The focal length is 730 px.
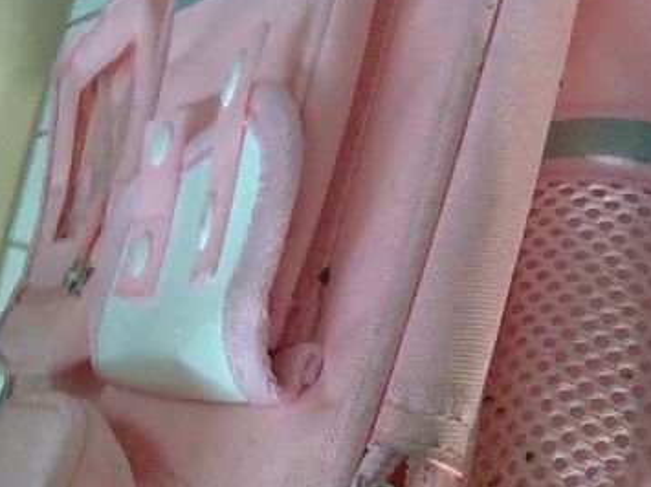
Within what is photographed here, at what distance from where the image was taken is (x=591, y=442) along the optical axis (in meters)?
0.127

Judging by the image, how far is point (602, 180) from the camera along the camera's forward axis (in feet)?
0.472

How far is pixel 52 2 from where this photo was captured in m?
0.745

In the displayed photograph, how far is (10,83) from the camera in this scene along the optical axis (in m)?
0.726

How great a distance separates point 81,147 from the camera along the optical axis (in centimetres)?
30.9

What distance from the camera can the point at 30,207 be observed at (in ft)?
2.062

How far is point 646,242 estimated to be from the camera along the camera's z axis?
13.9 cm
